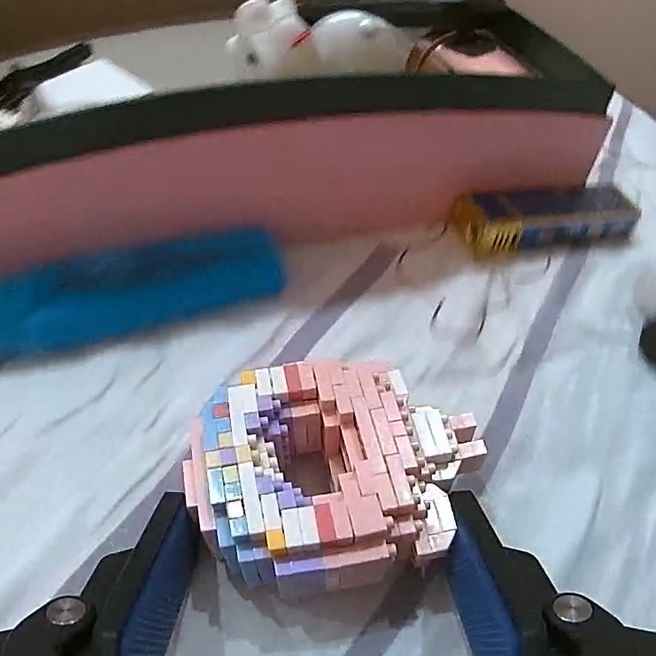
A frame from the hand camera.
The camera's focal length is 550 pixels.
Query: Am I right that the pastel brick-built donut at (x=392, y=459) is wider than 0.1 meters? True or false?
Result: false
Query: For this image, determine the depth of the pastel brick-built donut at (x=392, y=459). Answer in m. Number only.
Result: 0.106
